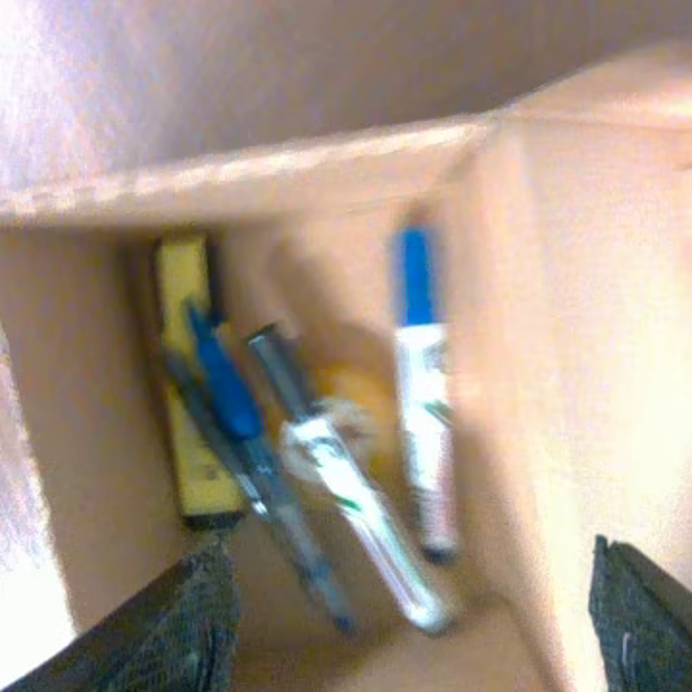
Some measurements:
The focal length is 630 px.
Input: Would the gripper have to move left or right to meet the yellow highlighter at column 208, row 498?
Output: Going by the photo, left.
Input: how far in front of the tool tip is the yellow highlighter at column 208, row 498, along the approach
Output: I'd say 129 mm.
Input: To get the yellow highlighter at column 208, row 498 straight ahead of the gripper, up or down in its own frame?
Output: Go down.
